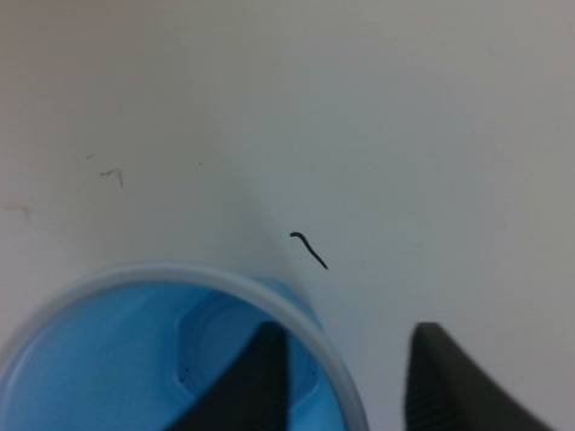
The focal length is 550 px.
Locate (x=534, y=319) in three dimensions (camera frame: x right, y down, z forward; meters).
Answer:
(0.078, 0.033, 0.171)

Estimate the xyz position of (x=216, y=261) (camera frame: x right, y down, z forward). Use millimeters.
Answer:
(-23, 15, 184)

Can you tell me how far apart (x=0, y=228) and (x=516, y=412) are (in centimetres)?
17.6

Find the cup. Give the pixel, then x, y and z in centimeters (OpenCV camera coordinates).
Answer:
[113, 350], at (-4.8, 3.7, 15.7)

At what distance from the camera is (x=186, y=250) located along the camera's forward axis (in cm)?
18.5

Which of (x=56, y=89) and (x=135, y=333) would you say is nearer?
(x=135, y=333)

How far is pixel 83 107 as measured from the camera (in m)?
0.189

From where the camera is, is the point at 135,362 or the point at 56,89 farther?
the point at 56,89

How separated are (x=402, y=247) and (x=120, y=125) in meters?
0.102

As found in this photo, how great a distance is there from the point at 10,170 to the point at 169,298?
0.070 meters

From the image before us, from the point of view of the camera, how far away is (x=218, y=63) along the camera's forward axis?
0.600 ft

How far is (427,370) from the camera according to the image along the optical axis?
0.315ft

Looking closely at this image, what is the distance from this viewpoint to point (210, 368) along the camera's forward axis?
18.2cm

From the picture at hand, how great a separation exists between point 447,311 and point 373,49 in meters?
0.088

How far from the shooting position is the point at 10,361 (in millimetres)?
192

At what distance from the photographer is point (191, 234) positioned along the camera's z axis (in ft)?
0.607

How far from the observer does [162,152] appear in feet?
0.610
